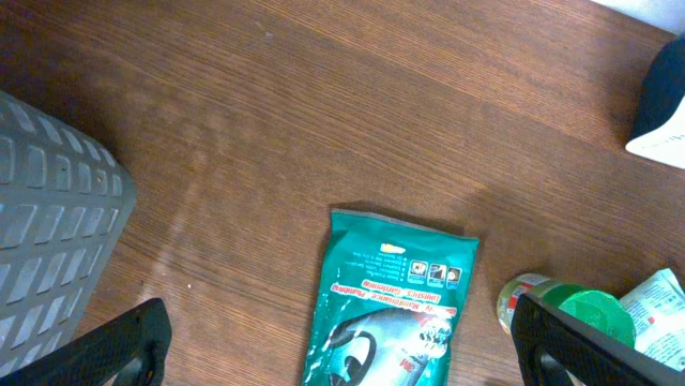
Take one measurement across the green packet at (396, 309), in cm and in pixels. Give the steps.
Actual span: about 13.0 cm
Opposite edges: (318, 295), (457, 321)
Span in the image = sqrt((457 - 318)^2 + (321 - 295)^2) = 141 px
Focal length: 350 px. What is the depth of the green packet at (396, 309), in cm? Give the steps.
Distance from the camera = focal length * actual span / span in the image = 350 * 13.0 / 141 = 32.3 cm
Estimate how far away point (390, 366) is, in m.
0.311
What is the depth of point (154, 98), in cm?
34.1
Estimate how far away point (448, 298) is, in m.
0.314
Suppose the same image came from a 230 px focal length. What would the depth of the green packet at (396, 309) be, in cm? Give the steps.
Distance from the camera = focal length * actual span / span in the image = 230 * 13.0 / 141 = 21.2 cm
